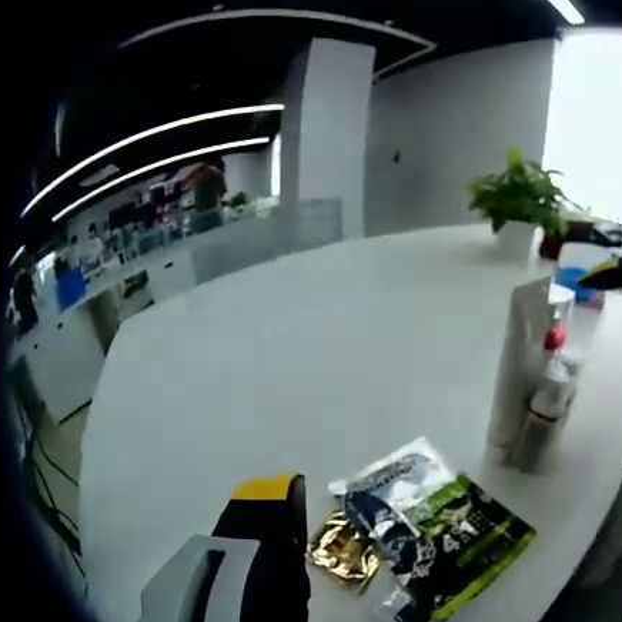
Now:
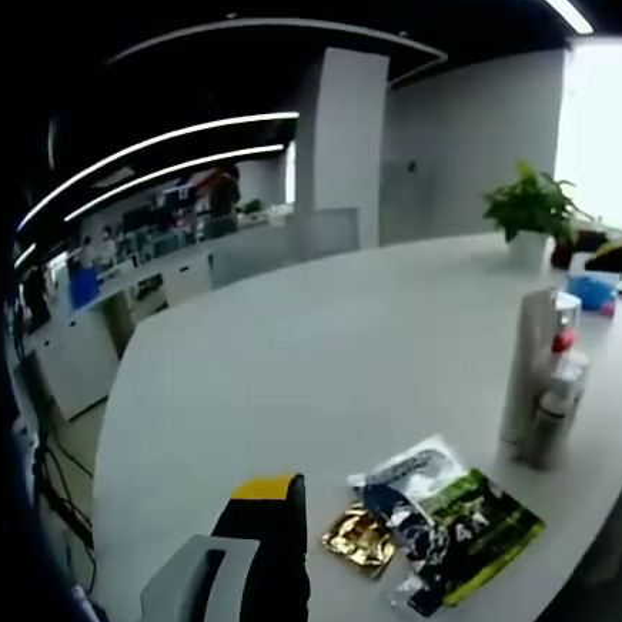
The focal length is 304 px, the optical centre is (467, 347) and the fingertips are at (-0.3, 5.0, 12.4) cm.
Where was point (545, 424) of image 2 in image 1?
[536, 427]
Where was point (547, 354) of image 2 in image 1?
[538, 352]
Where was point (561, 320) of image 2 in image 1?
[553, 315]
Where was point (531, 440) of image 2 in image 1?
[521, 443]
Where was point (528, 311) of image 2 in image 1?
[519, 305]
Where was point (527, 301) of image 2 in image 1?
[517, 294]
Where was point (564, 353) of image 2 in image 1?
[556, 350]
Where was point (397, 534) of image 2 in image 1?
[381, 545]
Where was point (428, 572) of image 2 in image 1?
[415, 586]
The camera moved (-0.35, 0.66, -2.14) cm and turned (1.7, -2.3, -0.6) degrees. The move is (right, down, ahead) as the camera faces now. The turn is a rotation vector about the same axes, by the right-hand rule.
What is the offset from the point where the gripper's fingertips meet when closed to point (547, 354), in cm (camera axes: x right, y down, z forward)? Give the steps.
In image 1: (538, 352)
Lens distortion: small
Without the rotation = (538, 352) rotated by (-1.7, 2.3, 0.6) degrees = (551, 362)
Parallax in y = 362 − 354 = 8 px, too small to triangulate
Depth by eye ≈ 25.8 cm
Right of the camera ≈ 7.0 cm
Down from the camera ≈ 0.6 cm
From the fingertips = (right, down, depth) − fingertips = (7.0, 0.6, 25.8) − (-0.3, 5.0, 12.4) = (7.3, -4.4, 13.4) cm
Between the fingers? no
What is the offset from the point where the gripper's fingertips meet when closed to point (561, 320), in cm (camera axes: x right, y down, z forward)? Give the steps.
In image 1: (553, 315)
Lens distortion: small
Without the rotation = (553, 315) rotated by (-1.7, 2.3, 0.6) degrees = (566, 325)
Parallax in x = 566 − 561 = 5 px, too small to triangulate
Depth by eye ≈ 27.1 cm
Right of the camera ≈ 8.7 cm
Down from the camera ≈ -2.5 cm
From the fingertips = (right, down, depth) − fingertips = (8.7, -2.5, 27.1) − (-0.3, 5.0, 12.4) = (9.0, -7.5, 14.7) cm
Between the fingers? no
